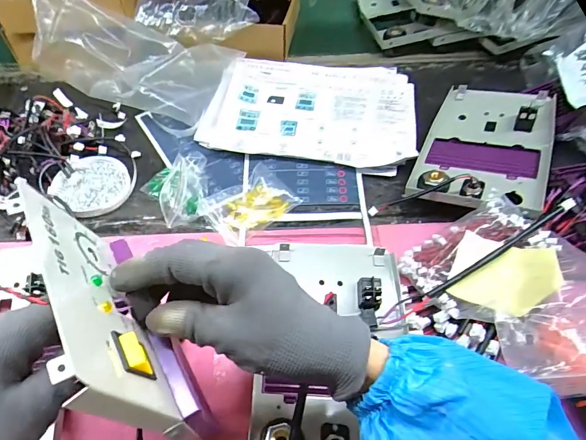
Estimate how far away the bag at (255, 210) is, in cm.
48.7
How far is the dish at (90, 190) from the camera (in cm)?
51.0
